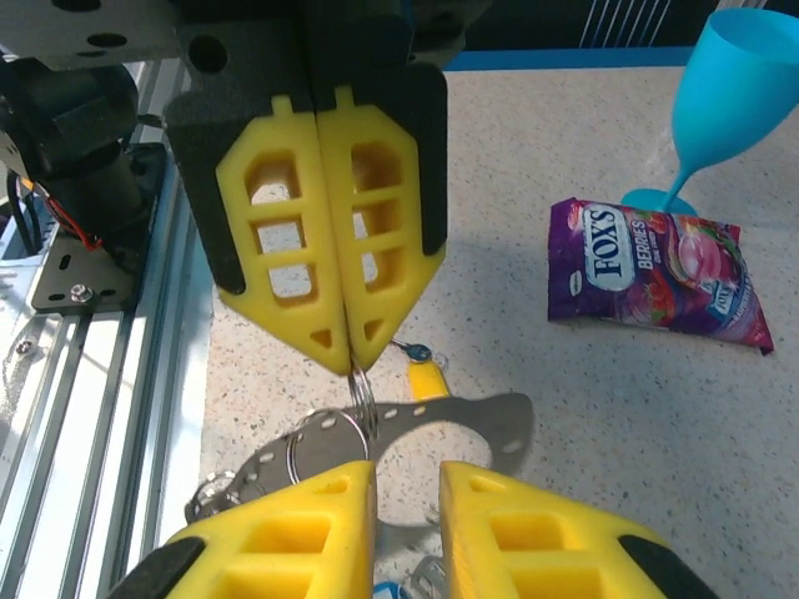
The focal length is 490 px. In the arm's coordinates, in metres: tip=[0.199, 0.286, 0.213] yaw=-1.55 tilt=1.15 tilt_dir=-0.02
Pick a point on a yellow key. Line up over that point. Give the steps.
Yellow key: pixel (428, 377)
Spot straight below the gripper: below the picture
Offset right in the picture ≈ 0.033 m
Offset up in the picture ≈ 0.141 m
Picture right, in the arm's axes = (cos(yaw), sin(yaw)) = (cos(-1.55), sin(-1.55)) = (0.021, -1.000)
Picture up, in the arm's axes = (-sin(yaw), cos(yaw)) = (1.000, 0.021)
Move = offset right * picture right + offset up * picture up = 0.033 * (0.021, -1.000) + 0.141 * (1.000, 0.021) = (0.142, -0.030) m
New position = tip + move = (0.199, 0.286) + (0.142, -0.030) = (0.341, 0.256) m
Distance to move = sqrt(0.142^2 + (-0.030)^2) = 0.145 m
Lined up before the move (within 0.02 m)? 0.145 >= 0.02, so no
